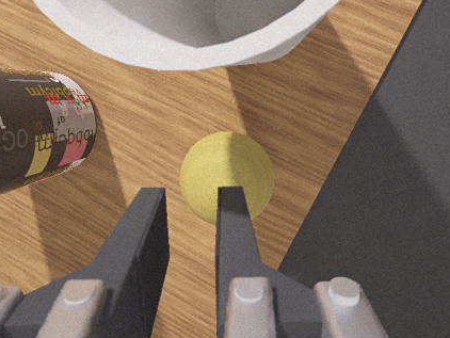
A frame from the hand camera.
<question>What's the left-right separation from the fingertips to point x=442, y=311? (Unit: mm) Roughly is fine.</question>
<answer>108 millimeters right</answer>
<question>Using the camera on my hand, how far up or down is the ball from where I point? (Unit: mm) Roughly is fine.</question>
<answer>6 millimeters up</answer>
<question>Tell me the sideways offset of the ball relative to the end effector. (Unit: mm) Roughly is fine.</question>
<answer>10 millimeters right</answer>
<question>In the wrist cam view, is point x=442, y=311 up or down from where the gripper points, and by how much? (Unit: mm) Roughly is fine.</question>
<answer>68 millimeters down</answer>
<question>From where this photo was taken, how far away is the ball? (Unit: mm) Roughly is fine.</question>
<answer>about 123 millimeters</answer>
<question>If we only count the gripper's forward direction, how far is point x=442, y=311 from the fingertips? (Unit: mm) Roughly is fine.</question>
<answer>about 35 millimeters</answer>
